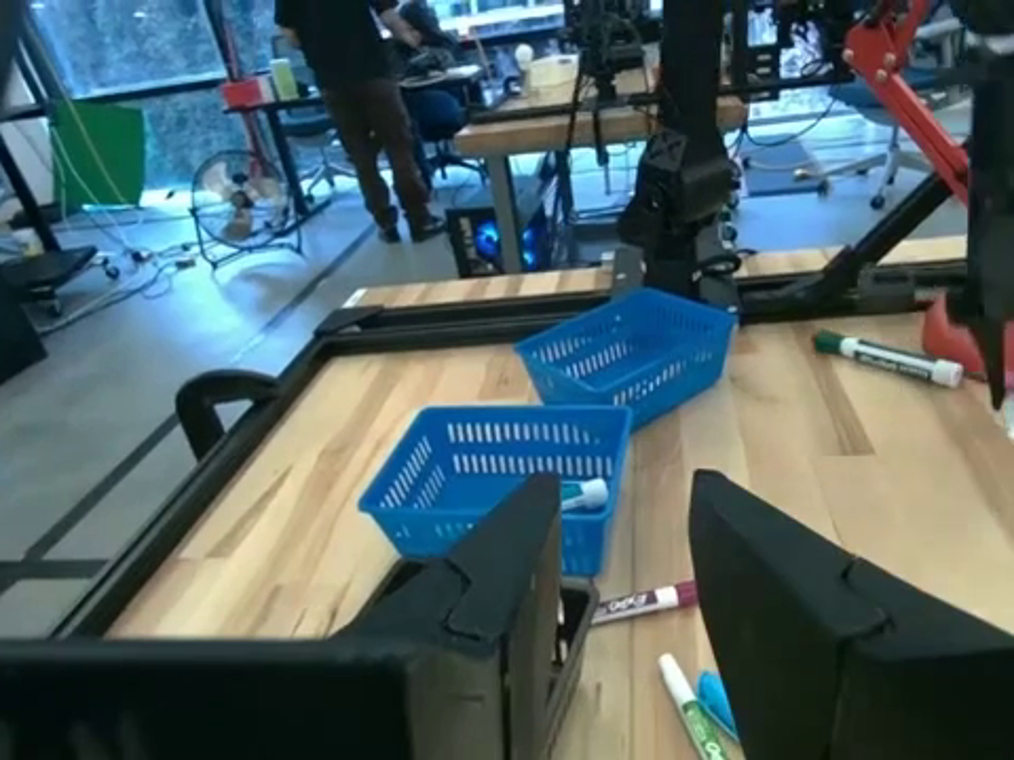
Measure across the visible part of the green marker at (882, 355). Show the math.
Physical span ≈ 11.9 cm
Edges: (814, 337), (960, 377)
Span in pixels = √((960 - 814)² + (377 - 337)²) = 151 px
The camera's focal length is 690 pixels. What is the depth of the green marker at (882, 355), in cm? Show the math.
Distance from the camera = focal length × physical span / span in pixels = 690 × 11.9 / 151 = 54.4 cm
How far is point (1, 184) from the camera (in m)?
3.986
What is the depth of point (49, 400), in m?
2.853
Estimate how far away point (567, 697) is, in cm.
32.7
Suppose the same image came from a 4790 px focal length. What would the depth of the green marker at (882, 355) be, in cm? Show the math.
Distance from the camera = focal length × physical span / span in pixels = 4790 × 11.9 / 151 = 377.5 cm
